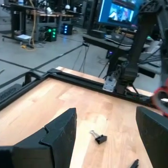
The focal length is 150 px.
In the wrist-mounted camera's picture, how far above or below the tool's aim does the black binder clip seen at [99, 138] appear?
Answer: 245 mm down
